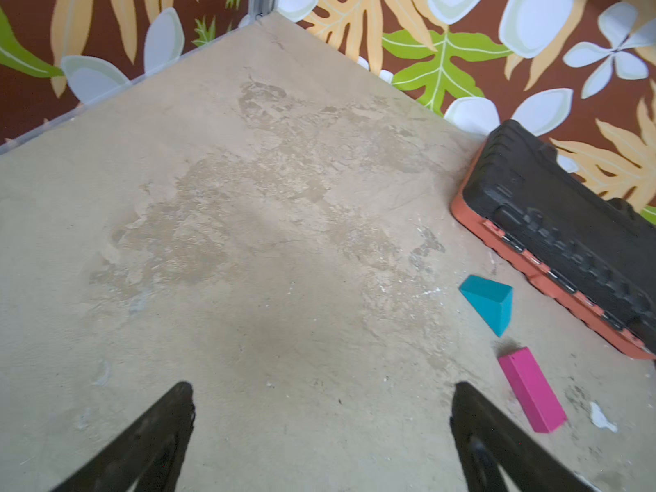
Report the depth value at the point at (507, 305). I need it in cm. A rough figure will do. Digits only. 27
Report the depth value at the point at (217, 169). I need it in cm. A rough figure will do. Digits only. 27
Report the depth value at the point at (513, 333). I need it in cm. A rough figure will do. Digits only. 29
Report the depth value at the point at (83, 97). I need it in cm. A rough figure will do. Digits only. 29
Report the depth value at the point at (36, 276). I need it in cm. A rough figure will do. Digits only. 18
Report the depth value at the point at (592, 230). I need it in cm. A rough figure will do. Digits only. 32
